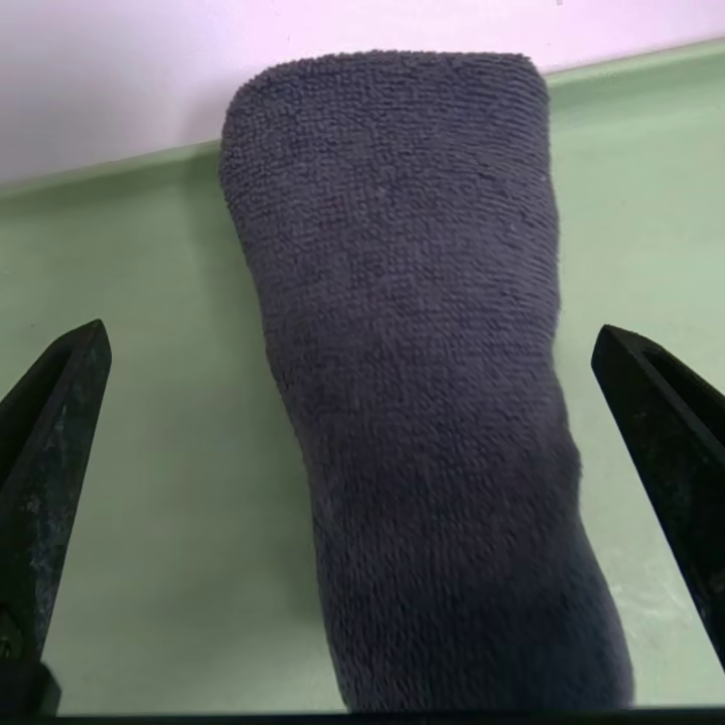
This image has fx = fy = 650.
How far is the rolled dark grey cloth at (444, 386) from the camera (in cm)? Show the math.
Real size ≈ 4.7 cm
Opposite edges: (286, 409), (555, 370)
Apparent size = √((555 - 286)² + (409 - 370)²) = 272 px
Distance from the camera = focal length · real size / apparent size = 650 · 4.7 / 272 = 11.2 cm
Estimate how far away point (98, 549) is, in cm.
15.3
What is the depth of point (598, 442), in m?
0.146
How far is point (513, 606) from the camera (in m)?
0.105
